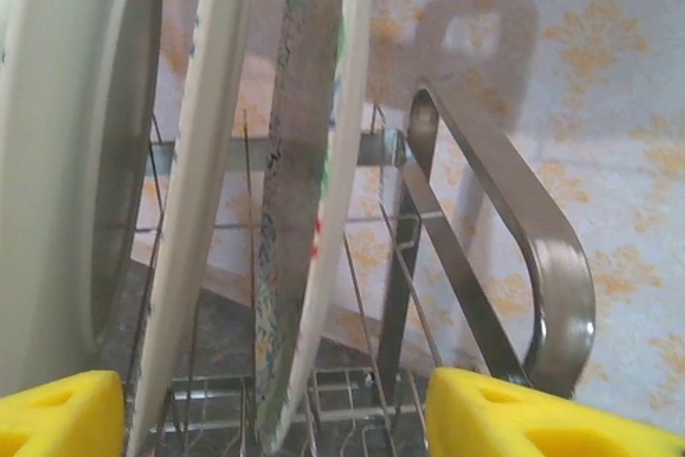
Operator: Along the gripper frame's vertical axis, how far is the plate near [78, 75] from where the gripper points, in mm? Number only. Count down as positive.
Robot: -41
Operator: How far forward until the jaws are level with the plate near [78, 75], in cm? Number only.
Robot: 5.9
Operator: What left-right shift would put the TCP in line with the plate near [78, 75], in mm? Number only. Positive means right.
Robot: -47
